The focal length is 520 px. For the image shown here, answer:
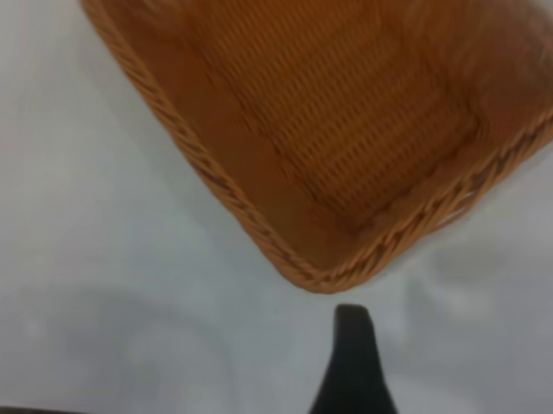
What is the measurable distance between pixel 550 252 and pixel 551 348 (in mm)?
63

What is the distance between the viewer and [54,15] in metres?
0.480

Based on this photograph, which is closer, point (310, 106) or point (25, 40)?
point (310, 106)

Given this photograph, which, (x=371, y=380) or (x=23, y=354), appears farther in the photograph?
(x=23, y=354)

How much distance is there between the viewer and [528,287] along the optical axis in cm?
35.5

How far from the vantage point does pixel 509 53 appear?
1.019 feet

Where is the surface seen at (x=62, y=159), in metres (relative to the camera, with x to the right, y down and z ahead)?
(-0.183, -0.045, 0.462)

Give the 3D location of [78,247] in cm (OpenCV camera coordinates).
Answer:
(-16.4, 3.0, 44.8)

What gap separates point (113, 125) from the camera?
453mm

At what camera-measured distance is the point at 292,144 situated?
0.397m

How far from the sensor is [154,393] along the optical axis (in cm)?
41.6

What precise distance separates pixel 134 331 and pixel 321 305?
15.5cm

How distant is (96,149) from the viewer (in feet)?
1.491

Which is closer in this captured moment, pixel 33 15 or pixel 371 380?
pixel 371 380

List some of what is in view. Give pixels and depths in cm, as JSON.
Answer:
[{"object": "basket", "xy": [346, 129], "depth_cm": 39.0}]

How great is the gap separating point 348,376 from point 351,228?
0.956 ft

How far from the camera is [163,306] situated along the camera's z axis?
1.385ft

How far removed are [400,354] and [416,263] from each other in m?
0.065
